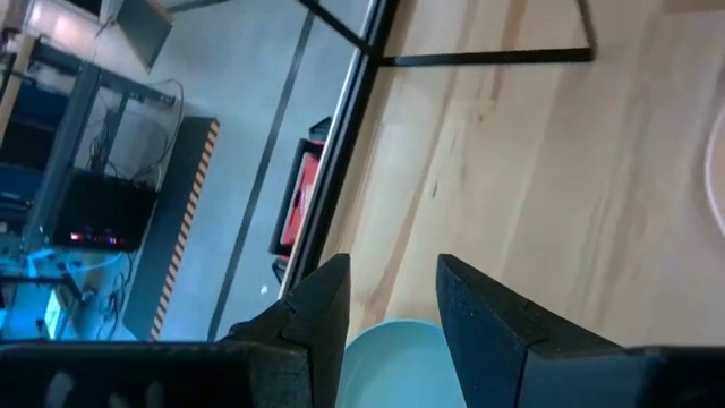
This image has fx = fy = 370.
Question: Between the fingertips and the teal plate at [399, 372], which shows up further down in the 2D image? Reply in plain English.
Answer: The teal plate at [399, 372] is further down in the 2D image.

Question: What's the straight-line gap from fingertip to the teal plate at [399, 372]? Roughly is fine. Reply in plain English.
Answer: From the end effector fingertips to the teal plate at [399, 372] it is 0.24 metres.

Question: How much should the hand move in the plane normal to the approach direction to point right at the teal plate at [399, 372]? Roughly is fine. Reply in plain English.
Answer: To center the teal plate at [399, 372] on the tool axis, the gripper moves 0.02 metres right and 0.18 metres down.

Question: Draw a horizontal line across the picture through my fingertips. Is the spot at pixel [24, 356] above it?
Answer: No.

